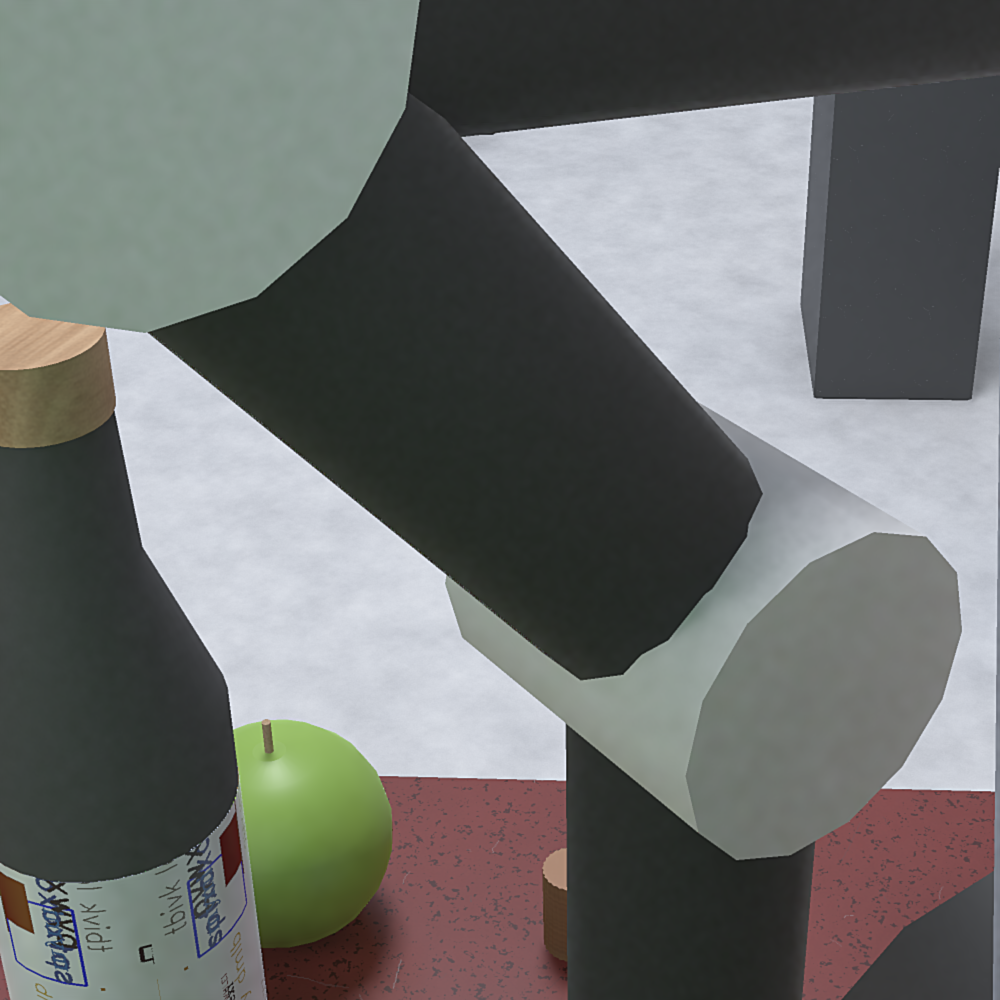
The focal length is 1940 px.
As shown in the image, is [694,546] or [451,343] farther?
[694,546]

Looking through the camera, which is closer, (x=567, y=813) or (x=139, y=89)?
(x=139, y=89)

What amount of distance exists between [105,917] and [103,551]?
0.278 feet

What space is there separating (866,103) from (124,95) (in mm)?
1817

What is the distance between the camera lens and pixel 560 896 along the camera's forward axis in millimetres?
535

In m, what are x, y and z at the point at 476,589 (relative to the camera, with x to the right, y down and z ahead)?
(-0.004, 0.015, 0.320)

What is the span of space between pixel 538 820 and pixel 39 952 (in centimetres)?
20.4

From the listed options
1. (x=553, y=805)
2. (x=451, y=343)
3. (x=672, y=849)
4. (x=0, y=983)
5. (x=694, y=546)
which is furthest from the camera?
(x=553, y=805)

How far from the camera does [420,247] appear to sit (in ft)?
0.856

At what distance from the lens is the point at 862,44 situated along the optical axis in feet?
1.147

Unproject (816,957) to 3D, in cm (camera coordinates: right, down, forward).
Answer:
(8.9, 12.9, 54.6)

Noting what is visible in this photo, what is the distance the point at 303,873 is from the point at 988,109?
62.90 inches

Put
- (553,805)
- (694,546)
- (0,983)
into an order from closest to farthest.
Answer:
(694,546) → (0,983) → (553,805)

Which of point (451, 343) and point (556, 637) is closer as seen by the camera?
point (451, 343)

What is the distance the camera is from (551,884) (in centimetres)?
53.6

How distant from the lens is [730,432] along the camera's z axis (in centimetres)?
36.6

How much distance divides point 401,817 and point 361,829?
0.070 metres

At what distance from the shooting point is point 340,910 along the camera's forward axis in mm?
533

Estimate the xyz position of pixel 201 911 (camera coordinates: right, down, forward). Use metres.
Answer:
(-0.066, 0.092, 0.432)

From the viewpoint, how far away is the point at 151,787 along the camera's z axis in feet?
1.332

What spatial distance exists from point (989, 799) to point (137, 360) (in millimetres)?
1762

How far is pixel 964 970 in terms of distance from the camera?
0.247m

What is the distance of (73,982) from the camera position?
43.0 centimetres
